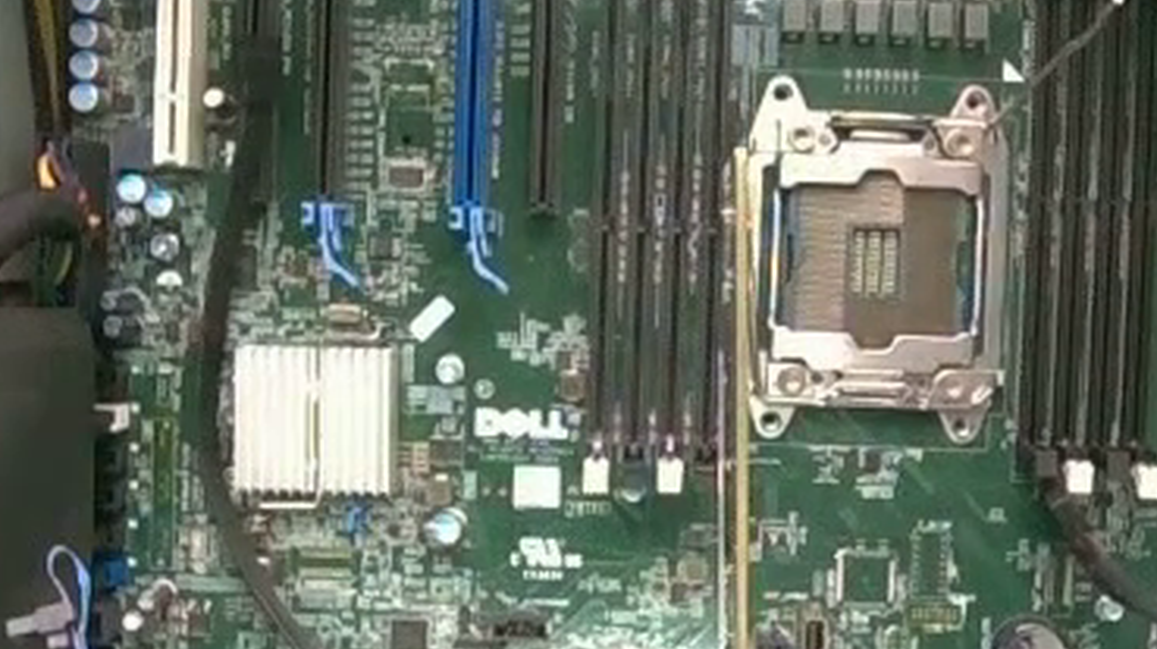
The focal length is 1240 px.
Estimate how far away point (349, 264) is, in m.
0.354
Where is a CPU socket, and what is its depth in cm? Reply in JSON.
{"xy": [879, 227], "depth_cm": 35.5}
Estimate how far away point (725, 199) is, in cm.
35.5
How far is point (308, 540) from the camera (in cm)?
35.6
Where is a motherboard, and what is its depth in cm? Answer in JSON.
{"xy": [816, 195], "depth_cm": 35.4}
